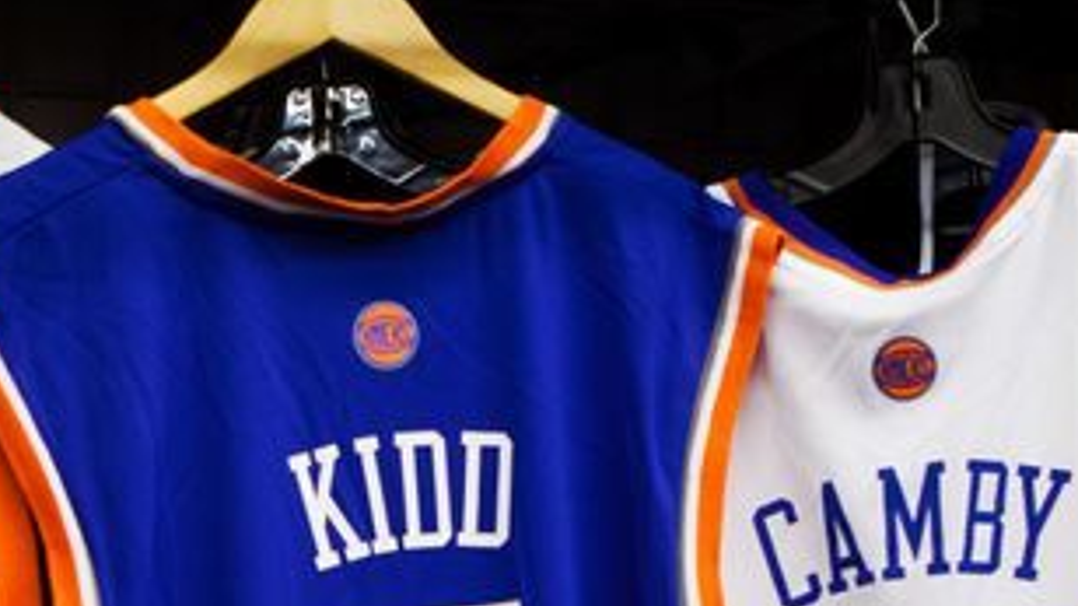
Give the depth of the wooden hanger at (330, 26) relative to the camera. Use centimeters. about 202 cm
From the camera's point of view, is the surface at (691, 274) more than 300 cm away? no
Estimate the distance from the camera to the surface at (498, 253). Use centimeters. about 203 cm
